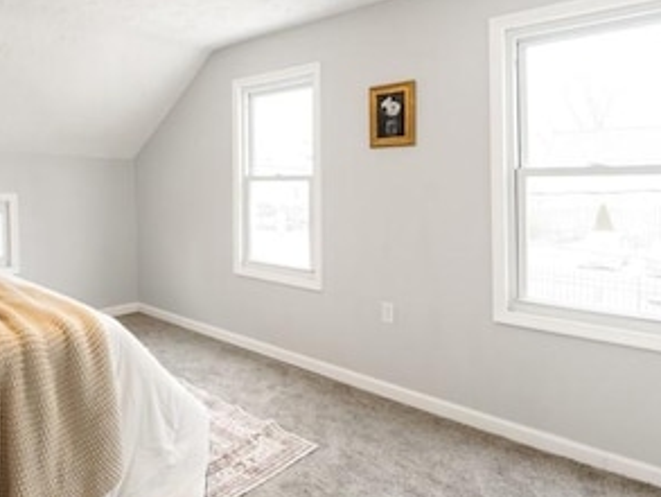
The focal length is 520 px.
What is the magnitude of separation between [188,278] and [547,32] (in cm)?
304

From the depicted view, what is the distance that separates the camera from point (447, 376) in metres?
3.01

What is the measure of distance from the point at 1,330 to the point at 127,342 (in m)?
0.43

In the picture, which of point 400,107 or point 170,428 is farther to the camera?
point 400,107

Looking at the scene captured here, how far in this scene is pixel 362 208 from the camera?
10.5ft

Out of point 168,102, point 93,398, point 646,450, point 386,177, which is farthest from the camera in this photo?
point 168,102

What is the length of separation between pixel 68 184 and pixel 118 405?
9.86 ft

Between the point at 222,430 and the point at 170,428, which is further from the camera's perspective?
the point at 222,430

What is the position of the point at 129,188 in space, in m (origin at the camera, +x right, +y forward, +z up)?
(-1.92, 4.56, 0.57)

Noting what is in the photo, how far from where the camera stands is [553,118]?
268 centimetres

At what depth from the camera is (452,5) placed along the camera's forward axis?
2.74 meters

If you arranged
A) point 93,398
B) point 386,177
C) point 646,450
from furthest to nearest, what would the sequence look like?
1. point 386,177
2. point 646,450
3. point 93,398

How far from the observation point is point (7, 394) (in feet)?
4.88

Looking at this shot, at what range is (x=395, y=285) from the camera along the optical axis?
3.14m

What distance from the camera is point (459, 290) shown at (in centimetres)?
292

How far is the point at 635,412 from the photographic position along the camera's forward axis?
2.56 m

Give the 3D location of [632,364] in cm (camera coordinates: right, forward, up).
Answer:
(120, 254, -45)

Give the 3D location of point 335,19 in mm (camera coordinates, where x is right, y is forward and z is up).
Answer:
(1, 3156, 1449)

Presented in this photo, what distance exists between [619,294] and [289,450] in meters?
1.62

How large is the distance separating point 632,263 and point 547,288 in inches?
14.3

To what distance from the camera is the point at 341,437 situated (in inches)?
107

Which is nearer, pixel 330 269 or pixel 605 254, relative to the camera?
pixel 605 254

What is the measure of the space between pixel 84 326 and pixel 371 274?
1.86 meters
